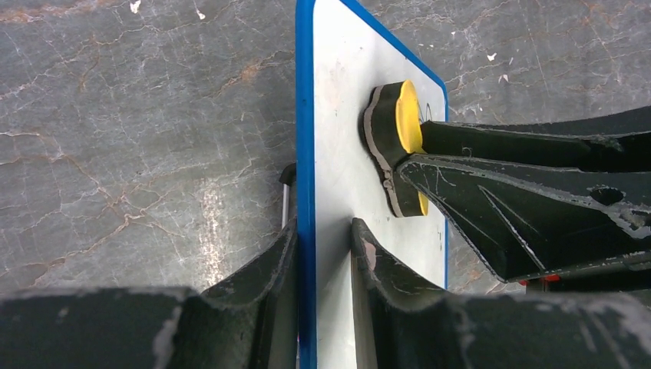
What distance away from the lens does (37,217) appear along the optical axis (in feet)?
0.81

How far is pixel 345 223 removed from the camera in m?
0.14

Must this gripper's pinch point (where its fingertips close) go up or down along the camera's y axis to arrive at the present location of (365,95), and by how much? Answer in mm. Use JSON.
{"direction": "up", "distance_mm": 61}

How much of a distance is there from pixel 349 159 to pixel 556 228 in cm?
9.5

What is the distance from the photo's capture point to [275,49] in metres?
0.28

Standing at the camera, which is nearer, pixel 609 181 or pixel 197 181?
pixel 609 181

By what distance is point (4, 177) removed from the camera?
0.24m

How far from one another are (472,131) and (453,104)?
17.0 centimetres

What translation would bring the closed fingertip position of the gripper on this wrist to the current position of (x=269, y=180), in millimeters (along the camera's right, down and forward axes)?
(-49, -23, 132)

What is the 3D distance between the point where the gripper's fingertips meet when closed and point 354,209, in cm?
1.5

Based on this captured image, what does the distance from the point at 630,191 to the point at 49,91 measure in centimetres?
34.5

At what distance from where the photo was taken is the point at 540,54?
0.33 m

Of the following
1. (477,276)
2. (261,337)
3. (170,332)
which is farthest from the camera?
(477,276)

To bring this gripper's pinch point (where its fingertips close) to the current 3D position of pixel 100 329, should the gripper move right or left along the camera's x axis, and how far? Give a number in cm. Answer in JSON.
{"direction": "left", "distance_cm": 2.1}

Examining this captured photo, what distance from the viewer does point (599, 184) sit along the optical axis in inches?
4.83

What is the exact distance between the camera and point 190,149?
266 mm

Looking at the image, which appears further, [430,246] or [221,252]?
[221,252]

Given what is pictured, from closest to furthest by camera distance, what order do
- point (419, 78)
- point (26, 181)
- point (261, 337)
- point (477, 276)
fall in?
point (261, 337) < point (419, 78) < point (26, 181) < point (477, 276)

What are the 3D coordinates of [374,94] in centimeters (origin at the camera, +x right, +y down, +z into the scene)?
(2.1, -4.4, 16.0)

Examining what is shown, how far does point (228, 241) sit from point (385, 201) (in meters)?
0.16

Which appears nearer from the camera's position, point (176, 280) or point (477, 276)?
point (176, 280)

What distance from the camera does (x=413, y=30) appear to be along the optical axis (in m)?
0.30

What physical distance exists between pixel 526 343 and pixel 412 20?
1.052ft

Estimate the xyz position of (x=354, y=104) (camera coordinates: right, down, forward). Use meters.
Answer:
(0.010, -0.035, 0.146)

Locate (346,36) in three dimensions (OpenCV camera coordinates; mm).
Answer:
(7, -63, 140)

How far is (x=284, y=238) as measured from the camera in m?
0.12

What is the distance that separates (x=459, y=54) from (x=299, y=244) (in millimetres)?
276
